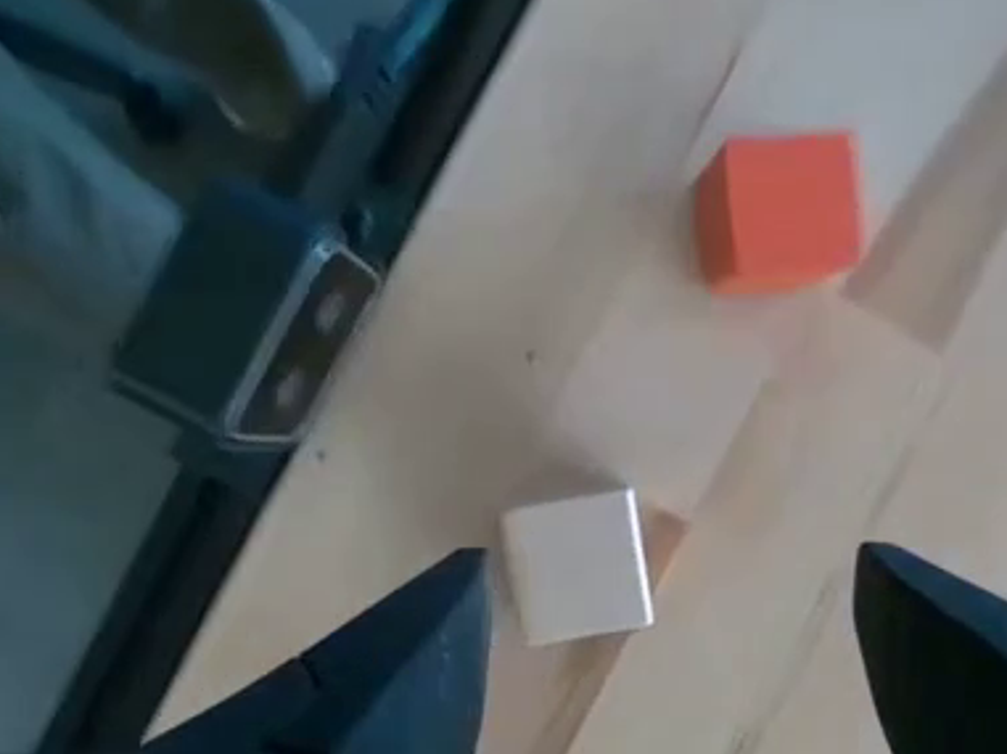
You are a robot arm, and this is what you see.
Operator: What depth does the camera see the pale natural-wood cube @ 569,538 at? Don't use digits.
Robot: Nineteen centimetres.
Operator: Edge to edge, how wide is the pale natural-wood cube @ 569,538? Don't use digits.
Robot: Three centimetres.
